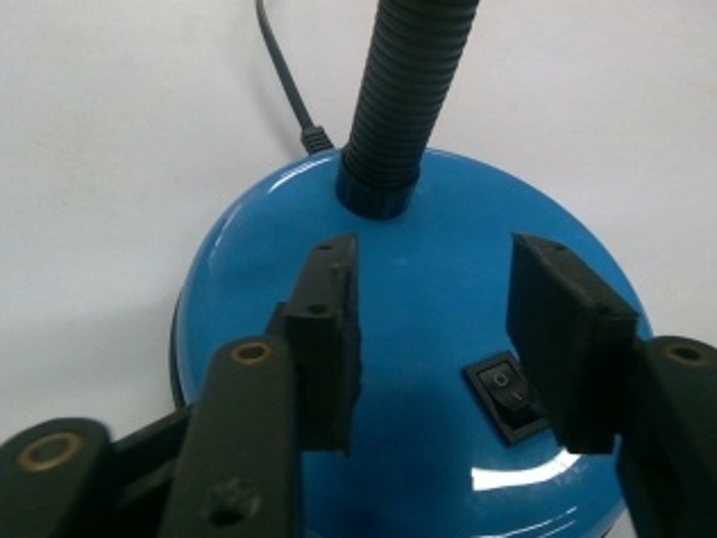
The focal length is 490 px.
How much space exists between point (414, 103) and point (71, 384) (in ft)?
0.376

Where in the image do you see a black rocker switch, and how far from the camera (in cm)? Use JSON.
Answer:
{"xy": [507, 398], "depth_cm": 11.6}

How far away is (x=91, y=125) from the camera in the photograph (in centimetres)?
19.7

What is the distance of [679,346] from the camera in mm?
68

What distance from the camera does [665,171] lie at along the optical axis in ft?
0.771

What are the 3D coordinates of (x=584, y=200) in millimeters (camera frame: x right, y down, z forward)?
(99, -30, 211)

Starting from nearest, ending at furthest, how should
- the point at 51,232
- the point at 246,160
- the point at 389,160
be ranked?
the point at 389,160, the point at 51,232, the point at 246,160

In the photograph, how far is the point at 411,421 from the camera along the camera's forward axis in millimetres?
113

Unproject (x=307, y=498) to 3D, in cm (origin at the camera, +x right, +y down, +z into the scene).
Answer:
(-1.0, 4.7, 10.2)

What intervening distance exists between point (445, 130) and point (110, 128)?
14.1cm

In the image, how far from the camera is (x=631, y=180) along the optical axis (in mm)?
226

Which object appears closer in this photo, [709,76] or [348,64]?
[348,64]

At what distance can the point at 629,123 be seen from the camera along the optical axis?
25.8cm

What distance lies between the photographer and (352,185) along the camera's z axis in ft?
0.477

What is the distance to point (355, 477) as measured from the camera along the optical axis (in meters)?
0.105

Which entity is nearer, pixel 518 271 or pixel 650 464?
pixel 650 464

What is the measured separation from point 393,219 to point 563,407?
0.283 feet
